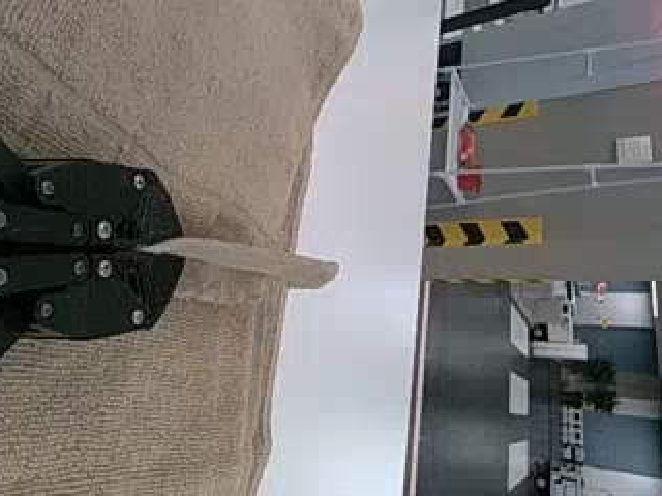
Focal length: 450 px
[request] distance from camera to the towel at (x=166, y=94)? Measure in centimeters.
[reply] I'd estimate 21.1 centimeters.
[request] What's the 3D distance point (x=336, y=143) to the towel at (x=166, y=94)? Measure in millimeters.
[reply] roughly 177 millimeters
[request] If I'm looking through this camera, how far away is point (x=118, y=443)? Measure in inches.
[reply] Approximately 7.3 inches.
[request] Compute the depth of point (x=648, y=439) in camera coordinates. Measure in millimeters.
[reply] I'd estimate 10712 millimeters.
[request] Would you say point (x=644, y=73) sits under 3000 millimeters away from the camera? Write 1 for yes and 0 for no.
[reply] 1
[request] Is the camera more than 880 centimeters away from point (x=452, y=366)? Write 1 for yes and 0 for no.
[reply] 0
